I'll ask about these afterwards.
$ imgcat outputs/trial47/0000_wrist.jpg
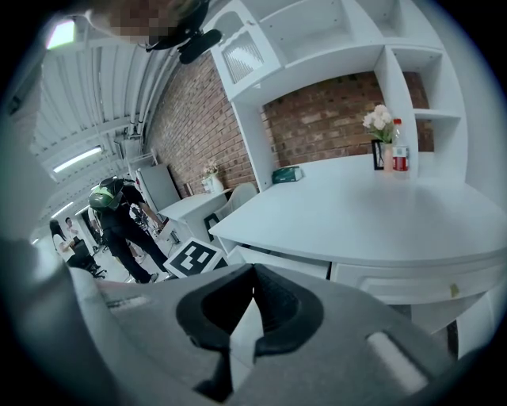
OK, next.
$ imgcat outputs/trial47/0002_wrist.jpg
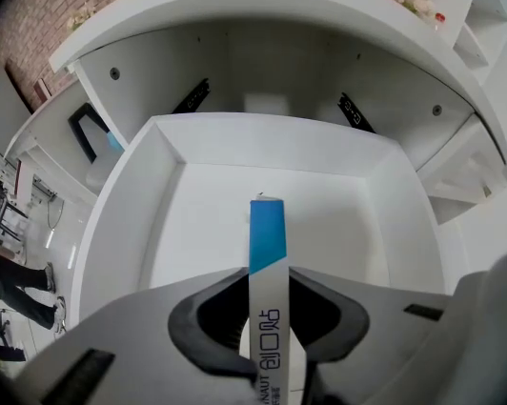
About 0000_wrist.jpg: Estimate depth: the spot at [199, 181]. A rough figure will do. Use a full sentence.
Seen from the camera, the spot at [199, 181] lies at a depth of 62 inches.
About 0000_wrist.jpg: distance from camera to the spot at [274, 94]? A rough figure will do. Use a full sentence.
As far as I can tell, the spot at [274, 94] is 21 inches from the camera.
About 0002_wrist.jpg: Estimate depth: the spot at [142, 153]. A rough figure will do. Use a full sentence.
Along the camera's viewing axis, the spot at [142, 153] is 6 inches out.
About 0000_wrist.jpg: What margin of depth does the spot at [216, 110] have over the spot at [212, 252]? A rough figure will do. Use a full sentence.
With the spot at [212, 252] set to zero depth, the spot at [216, 110] sits at 29 inches.
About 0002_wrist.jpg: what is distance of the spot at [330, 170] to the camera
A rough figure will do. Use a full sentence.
The camera sees the spot at [330, 170] at a depth of 8 inches.
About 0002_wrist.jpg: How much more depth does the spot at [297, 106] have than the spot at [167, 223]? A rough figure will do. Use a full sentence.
Subtracting the depth of the spot at [167, 223] from that of the spot at [297, 106] gives 9 inches.
